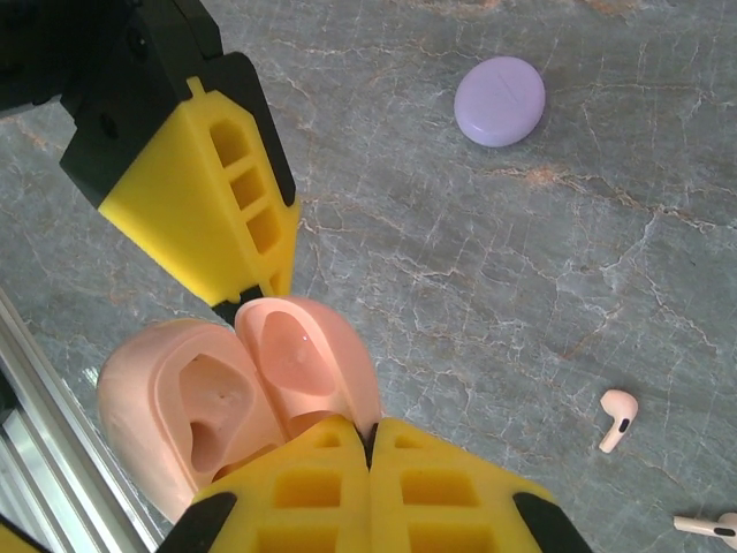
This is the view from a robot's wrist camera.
To face the closed lilac round case at column 500, row 101 head-on, the arm should shift in its camera frame up.
Seen from the camera, the closed lilac round case at column 500, row 101 lies at a depth of 244 mm.
Measured left/right from the fingertips, the closed lilac round case at column 500, row 101 sits 69 mm right.
